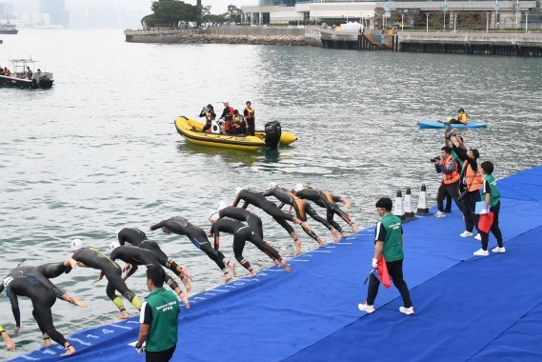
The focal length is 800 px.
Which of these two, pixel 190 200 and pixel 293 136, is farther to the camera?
pixel 293 136

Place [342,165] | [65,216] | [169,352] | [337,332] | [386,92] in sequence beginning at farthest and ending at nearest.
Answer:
[386,92], [342,165], [65,216], [337,332], [169,352]

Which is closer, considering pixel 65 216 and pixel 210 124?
pixel 65 216

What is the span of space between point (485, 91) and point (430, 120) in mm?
19259

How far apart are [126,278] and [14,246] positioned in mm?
6315

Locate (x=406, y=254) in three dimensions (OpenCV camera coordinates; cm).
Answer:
(258, 141, 1511)

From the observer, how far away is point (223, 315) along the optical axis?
40.8 ft

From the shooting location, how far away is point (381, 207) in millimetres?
11848

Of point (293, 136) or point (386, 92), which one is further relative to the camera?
point (386, 92)

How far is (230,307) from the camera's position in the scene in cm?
1279

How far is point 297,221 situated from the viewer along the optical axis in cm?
1671

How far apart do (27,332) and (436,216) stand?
923 cm

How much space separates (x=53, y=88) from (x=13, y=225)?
4950 centimetres

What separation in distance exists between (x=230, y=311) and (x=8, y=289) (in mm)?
3391

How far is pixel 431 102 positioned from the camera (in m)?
52.0

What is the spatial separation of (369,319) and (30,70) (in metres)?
60.4

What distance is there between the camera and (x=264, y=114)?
156ft

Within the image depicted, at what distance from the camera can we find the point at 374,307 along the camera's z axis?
1245 centimetres

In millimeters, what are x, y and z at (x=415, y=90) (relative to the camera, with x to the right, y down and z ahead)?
(11060, -6867, 59907)

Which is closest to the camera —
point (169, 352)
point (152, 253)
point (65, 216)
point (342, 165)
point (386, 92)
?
point (169, 352)

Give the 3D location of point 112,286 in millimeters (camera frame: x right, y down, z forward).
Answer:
(-2526, 1681, 13167)

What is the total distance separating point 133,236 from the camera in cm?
1469

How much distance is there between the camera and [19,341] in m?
13.5
